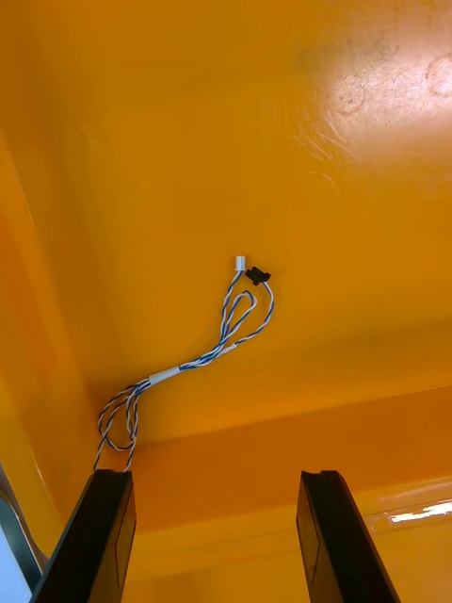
The camera depth at the point at (176, 319) is 8.6 in.
The point at (200, 337) lies at a distance from the point at (413, 462) of about 5.3 in.
Looking through the camera, the point at (295, 498) is about 7.4 in away.
From the viewpoint of this photo, the point at (413, 462) is 7.7 in away.
The difference in camera distance, the point at (137, 413) minus the point at (148, 171), is 1.7 in.
Between the point at (200, 337) and the point at (206, 154), the nearer to the camera turns out to be the point at (206, 154).
